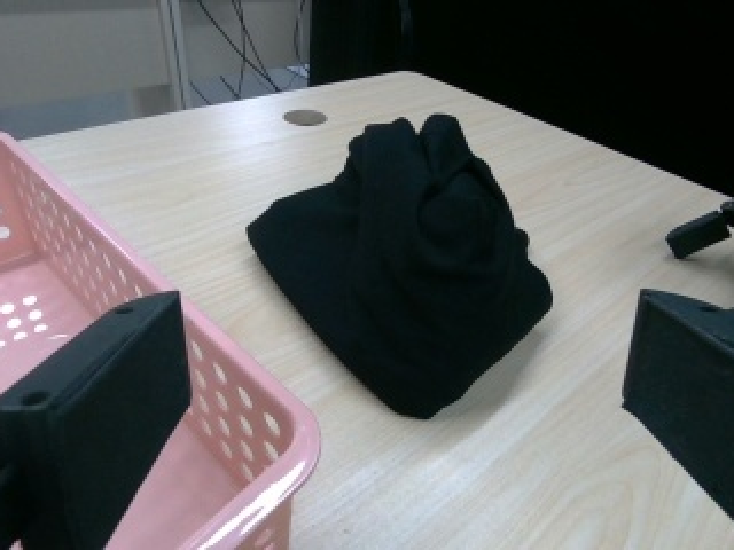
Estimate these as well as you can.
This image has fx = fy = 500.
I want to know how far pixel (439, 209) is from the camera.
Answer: 9 inches
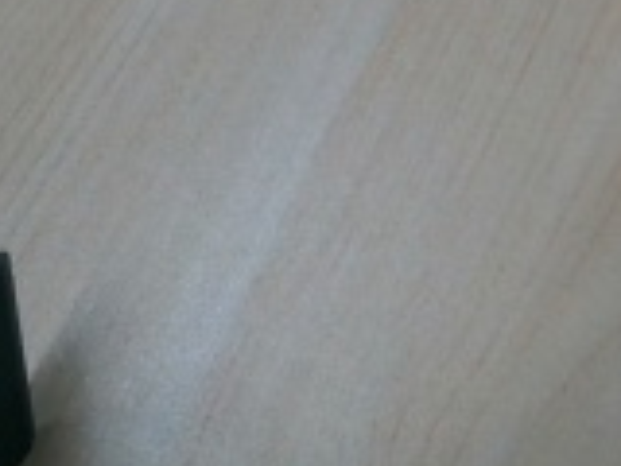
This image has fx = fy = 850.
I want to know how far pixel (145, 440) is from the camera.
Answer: 4 inches
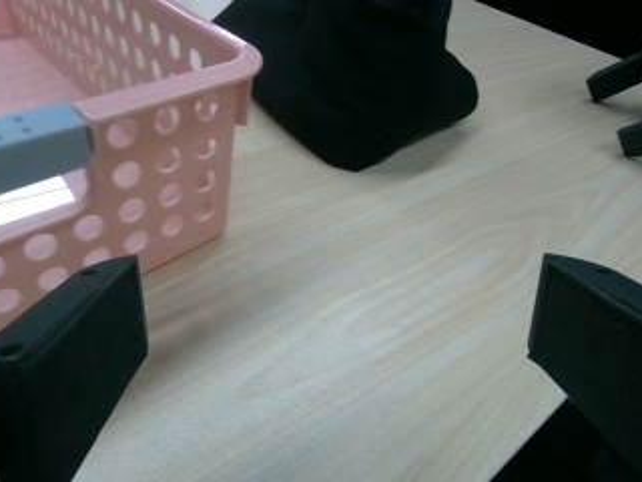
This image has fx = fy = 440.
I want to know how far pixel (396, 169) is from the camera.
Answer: 10 inches
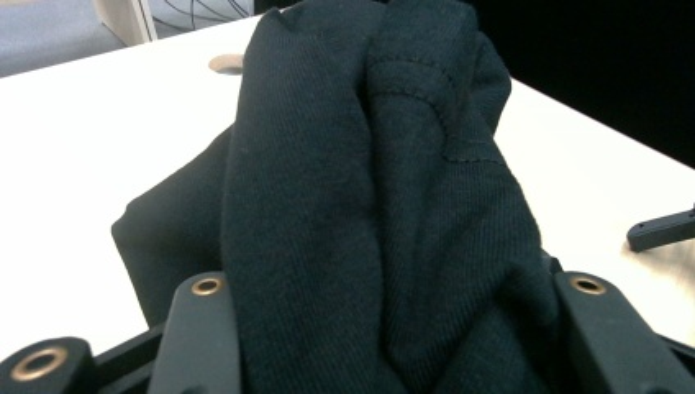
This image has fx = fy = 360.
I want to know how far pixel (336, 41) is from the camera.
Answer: 3 inches
